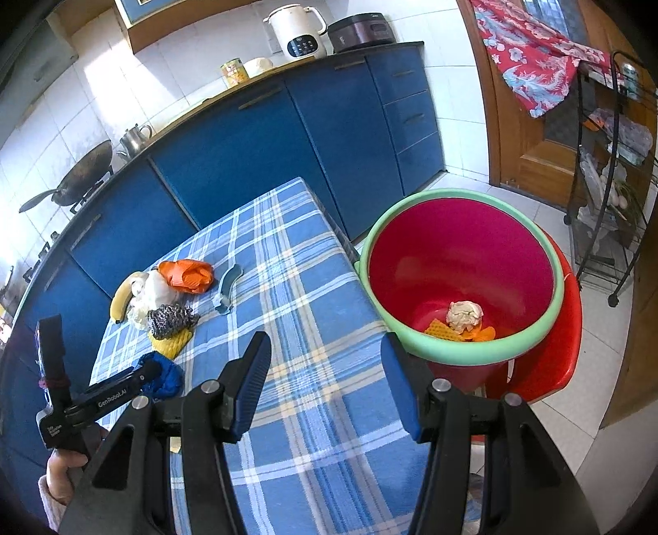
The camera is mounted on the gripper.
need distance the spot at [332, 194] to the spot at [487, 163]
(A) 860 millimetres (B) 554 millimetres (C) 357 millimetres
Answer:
(A)
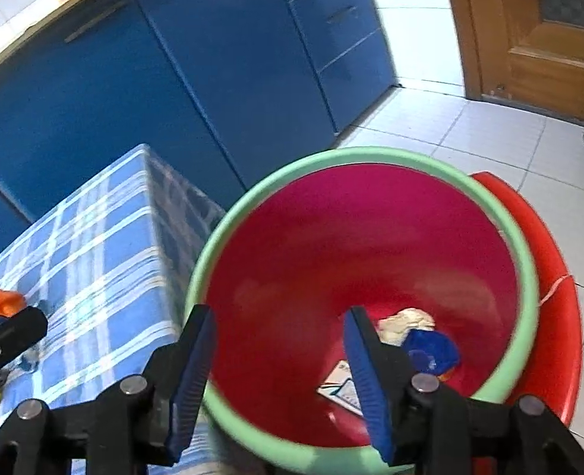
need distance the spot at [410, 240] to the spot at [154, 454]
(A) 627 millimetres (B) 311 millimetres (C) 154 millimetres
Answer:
(B)
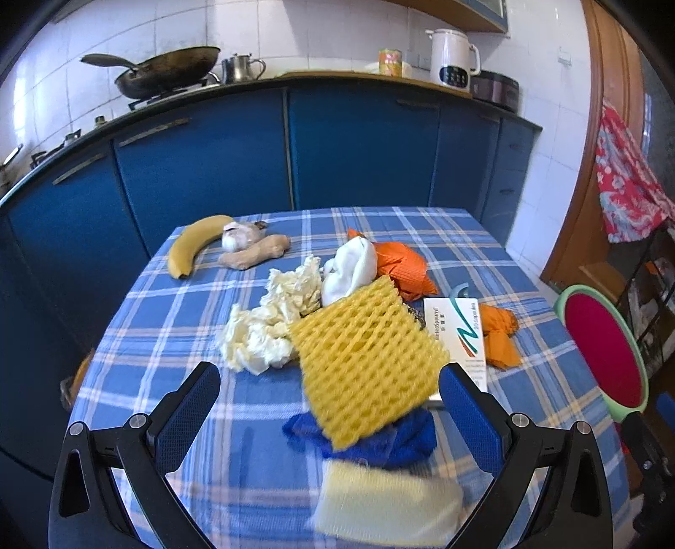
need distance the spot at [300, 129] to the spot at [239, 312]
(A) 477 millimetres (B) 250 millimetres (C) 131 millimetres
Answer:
(A)
